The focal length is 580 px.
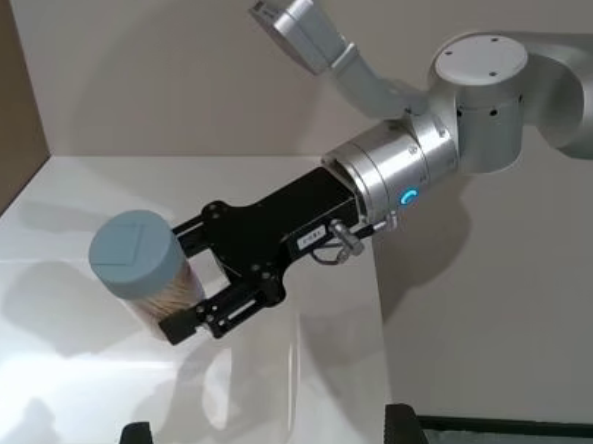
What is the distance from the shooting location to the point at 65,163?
0.87 metres

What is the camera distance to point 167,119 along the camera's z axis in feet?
2.79

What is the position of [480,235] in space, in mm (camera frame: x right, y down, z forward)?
(288, 21, 934)

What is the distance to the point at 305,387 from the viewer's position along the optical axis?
50.3 cm

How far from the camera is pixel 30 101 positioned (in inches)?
32.44

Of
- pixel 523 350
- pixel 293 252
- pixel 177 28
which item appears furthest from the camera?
pixel 523 350

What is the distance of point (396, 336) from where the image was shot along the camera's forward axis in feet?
3.46

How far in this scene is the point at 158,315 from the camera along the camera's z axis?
0.34 m

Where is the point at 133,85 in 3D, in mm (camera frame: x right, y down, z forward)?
(-236, -198, 825)

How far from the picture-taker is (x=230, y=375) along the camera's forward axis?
0.51 meters

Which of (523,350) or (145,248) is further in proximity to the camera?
(523,350)

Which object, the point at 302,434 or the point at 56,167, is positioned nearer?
the point at 302,434

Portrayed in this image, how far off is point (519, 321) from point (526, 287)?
7.4 centimetres

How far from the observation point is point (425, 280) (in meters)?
0.98

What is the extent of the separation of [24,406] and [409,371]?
775mm

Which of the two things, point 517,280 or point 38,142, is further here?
point 517,280

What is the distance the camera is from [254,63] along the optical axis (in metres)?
0.81

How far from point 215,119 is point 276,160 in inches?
4.24

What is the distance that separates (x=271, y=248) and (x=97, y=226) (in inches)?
17.41

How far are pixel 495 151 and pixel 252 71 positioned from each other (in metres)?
0.49

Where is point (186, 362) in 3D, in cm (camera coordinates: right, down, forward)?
(-10.1, 12.8, 51.8)

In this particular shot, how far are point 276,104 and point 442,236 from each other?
1.113ft

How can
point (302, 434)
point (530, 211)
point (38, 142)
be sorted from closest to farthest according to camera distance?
point (302, 434) → point (38, 142) → point (530, 211)
